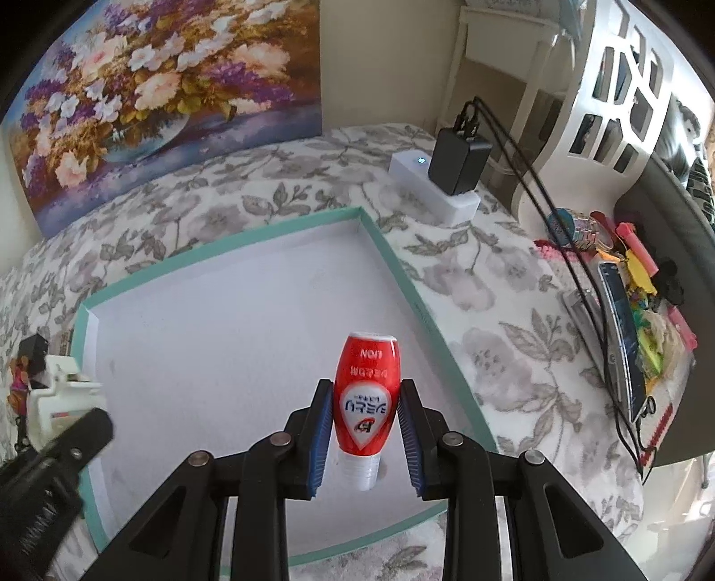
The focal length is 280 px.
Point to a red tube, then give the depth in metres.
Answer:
(367, 393), 0.103 metres

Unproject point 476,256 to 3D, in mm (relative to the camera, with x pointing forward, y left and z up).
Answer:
(253, -113, 58)

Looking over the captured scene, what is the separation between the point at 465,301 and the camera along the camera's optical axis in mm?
223

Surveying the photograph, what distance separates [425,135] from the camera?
15.67 inches

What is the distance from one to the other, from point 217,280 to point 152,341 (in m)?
0.08

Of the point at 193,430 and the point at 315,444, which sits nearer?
the point at 315,444

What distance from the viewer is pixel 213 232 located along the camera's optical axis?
24.4 cm

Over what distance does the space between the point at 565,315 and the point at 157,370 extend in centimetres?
37.7

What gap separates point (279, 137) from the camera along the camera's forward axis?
0.34 m

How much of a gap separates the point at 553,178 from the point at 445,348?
0.29 m

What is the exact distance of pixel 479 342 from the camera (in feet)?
0.67

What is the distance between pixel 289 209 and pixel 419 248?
139 millimetres

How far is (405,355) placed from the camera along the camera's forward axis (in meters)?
0.19

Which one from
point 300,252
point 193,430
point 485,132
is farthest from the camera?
point 485,132

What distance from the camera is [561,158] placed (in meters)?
0.23

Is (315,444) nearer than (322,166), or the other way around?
(315,444)

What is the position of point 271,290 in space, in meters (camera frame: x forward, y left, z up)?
(0.210, 0.072, 0.020)

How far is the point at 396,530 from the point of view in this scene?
117 mm
